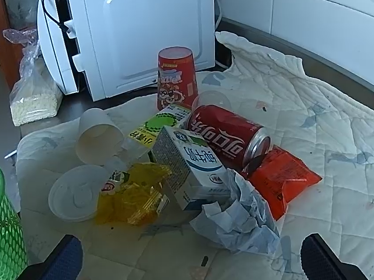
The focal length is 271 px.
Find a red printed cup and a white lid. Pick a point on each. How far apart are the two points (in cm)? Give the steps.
Red printed cup: pixel (176, 78), depth ≈ 42.0 cm
White lid: pixel (73, 192), depth ≈ 35.8 cm
Difference across the image ≈ 22.9 cm
Depth difference = 42.0 - 35.8 = 6.2 cm
Straight-line distance = √(difference across the image² + depth difference²) = √(22.9² + 6.2²) = 23.7 cm
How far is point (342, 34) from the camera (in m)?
0.356
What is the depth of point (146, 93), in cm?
55.9
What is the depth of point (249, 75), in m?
0.543
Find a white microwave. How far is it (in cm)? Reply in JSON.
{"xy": [142, 29], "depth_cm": 47.3}
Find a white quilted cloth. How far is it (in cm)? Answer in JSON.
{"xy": [342, 195], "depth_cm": 33.5}
